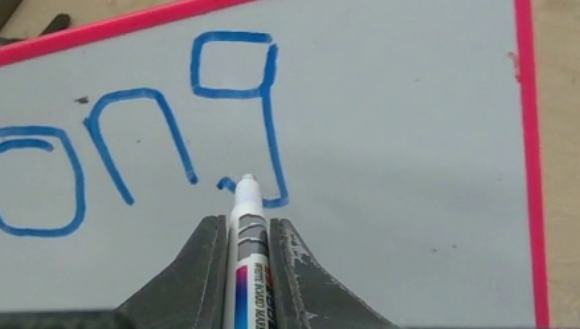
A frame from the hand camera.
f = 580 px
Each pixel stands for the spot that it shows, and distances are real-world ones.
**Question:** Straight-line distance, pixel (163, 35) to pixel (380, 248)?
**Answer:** 11.8 centimetres.

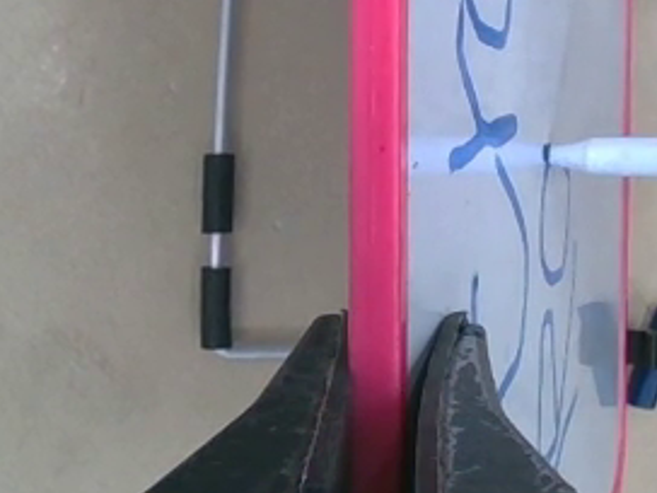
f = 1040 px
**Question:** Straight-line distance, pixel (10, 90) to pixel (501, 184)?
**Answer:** 20.5 centimetres.

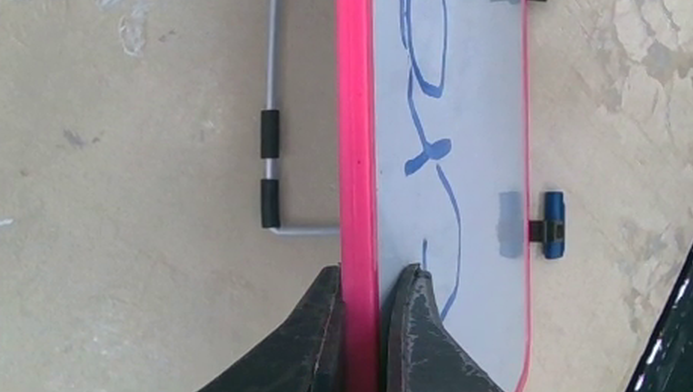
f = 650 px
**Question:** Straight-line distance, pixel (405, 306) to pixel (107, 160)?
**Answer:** 26.8 centimetres.

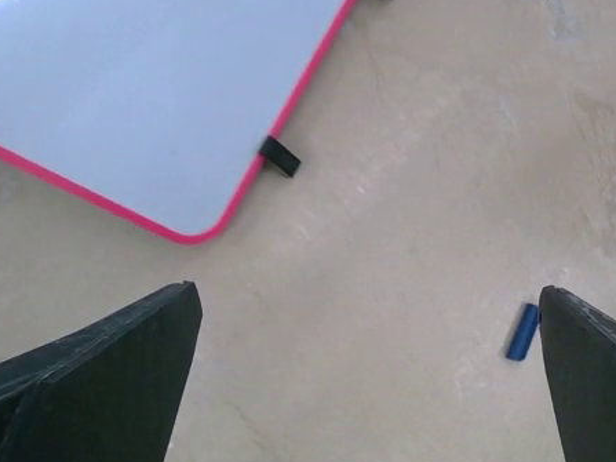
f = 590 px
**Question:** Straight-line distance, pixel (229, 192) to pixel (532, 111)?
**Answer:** 22.7 centimetres.

